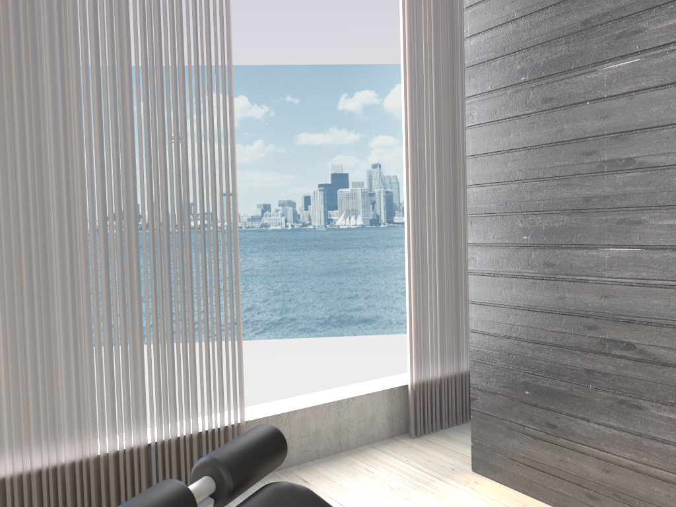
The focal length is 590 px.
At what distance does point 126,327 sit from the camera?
7.33 ft

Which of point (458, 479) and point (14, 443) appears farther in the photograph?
point (458, 479)

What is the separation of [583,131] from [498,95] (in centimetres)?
43

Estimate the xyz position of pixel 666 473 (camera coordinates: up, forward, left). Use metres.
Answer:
(-0.71, 1.89, -1.06)

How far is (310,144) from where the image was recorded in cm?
3145

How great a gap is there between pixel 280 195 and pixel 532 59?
29569 millimetres

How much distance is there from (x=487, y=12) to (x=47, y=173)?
182cm

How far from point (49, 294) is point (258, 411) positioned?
1087mm

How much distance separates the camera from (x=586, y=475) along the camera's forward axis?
2133 millimetres

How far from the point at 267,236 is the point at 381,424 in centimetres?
2885

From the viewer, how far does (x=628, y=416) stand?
1.99 metres

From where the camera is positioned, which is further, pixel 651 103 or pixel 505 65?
pixel 505 65

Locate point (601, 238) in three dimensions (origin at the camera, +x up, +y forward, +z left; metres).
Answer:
(0.05, 2.04, -0.92)

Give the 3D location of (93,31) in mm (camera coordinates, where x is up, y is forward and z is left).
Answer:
(799, 2106, 880)

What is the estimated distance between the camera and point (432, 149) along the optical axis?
305cm

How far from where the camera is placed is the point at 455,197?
3159 mm

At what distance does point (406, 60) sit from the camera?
2988 millimetres

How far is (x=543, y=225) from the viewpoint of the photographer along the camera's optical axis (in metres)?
2.23

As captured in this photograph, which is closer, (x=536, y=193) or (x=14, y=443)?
(x=14, y=443)

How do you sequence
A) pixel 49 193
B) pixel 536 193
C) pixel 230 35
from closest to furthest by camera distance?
1. pixel 49 193
2. pixel 536 193
3. pixel 230 35

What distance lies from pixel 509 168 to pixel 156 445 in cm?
180

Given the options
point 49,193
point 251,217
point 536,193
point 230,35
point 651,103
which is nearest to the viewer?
point 651,103

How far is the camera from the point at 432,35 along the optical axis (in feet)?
10.1
